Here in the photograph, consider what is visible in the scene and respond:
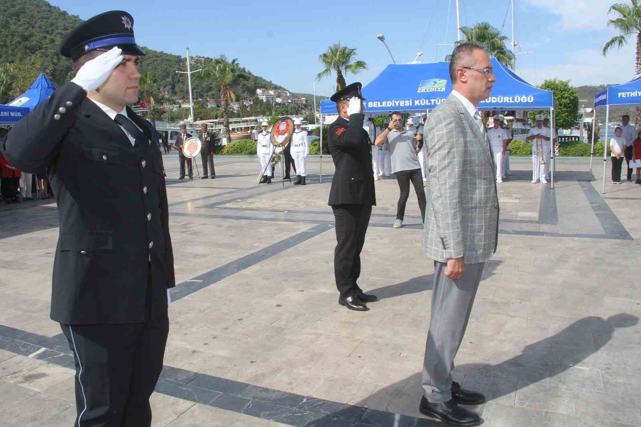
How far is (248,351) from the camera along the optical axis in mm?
3928

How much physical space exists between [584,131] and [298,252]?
36.9 meters

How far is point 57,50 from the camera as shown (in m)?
2.13

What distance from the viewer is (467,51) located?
9.21 ft

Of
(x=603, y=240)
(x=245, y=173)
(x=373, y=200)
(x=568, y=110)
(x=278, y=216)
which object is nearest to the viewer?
(x=373, y=200)

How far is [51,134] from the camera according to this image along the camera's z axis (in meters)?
1.73

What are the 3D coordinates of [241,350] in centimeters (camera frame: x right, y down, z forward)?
(-61, 106, 395)

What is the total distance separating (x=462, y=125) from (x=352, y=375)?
6.04 ft

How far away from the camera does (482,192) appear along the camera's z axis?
2768 mm

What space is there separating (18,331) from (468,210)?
12.9ft

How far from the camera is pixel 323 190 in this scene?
13195 mm

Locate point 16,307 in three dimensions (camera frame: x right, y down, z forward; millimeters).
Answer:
(-3006, 924, 5031)

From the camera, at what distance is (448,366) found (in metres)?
2.86

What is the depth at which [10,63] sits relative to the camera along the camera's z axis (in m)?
50.1

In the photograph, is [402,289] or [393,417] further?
[402,289]

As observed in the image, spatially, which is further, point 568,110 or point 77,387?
point 568,110

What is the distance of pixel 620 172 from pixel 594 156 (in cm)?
862

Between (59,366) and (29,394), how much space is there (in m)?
0.41

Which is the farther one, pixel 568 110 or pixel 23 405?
pixel 568 110

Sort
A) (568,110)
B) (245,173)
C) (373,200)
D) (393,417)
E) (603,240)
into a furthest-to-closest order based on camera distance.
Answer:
(568,110)
(245,173)
(603,240)
(373,200)
(393,417)

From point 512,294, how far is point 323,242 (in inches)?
120

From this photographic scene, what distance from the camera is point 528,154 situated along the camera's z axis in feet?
77.3

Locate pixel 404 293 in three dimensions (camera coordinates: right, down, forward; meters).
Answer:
(0.85, 0.81, 5.16)
